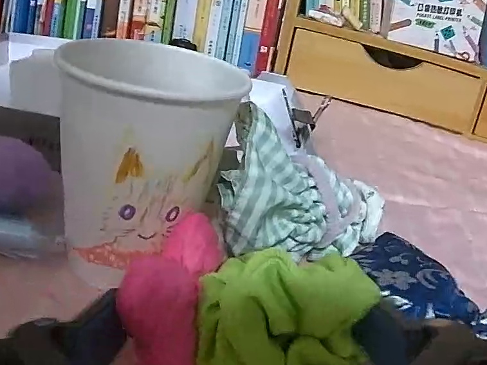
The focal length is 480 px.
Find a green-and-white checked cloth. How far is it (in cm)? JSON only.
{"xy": [273, 198], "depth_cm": 18.6}
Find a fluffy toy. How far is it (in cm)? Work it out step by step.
Position in the image: (158, 294)
Edge pixels: (119, 287), (197, 306)
Span in pixels = sqrt((197 - 119)^2 + (306 - 287)^2) = 80 px
Physical span ≈ 2.1 cm
Depth = focal length * physical span / span in pixels = 480 * 2.1 / 80 = 12.6 cm
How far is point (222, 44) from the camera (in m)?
0.588
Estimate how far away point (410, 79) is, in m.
0.523
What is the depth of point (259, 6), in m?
0.561
